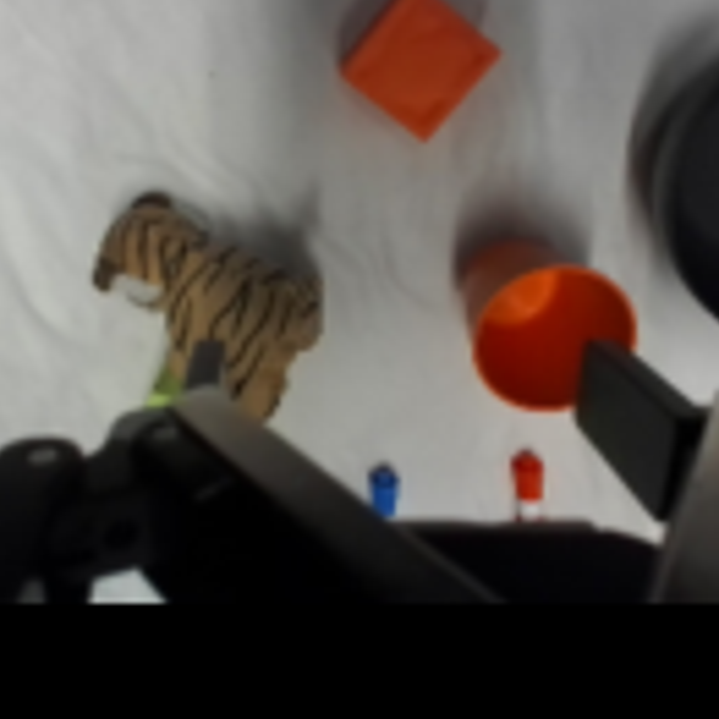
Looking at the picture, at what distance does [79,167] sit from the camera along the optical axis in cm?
36.1

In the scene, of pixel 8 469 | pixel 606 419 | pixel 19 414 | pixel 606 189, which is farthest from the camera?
pixel 19 414

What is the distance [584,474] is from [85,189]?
37.3 cm

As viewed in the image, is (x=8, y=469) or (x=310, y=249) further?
(x=310, y=249)

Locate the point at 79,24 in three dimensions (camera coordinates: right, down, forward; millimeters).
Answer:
(-152, -182, 326)

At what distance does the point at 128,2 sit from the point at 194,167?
9.6 cm

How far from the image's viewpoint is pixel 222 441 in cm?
9.8

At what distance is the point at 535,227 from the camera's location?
0.400 metres

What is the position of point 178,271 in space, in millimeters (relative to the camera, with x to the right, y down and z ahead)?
(-96, -46, 339)

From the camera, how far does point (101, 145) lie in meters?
0.356

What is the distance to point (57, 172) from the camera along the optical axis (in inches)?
14.22

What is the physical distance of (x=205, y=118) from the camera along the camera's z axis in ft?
1.164

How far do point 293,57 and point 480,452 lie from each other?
283 millimetres

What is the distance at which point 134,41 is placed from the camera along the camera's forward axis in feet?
1.090

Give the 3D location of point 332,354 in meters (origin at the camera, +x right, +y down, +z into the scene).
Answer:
(-0.019, -0.004, 0.430)

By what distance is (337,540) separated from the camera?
8.1 centimetres

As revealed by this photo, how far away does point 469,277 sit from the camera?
0.394m

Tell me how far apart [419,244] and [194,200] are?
0.137m

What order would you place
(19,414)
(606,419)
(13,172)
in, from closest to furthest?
(606,419), (13,172), (19,414)

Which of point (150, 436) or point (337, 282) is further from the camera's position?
point (337, 282)

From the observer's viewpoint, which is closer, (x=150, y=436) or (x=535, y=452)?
(x=150, y=436)

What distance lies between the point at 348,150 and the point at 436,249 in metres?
0.081

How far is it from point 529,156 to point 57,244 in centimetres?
28.4
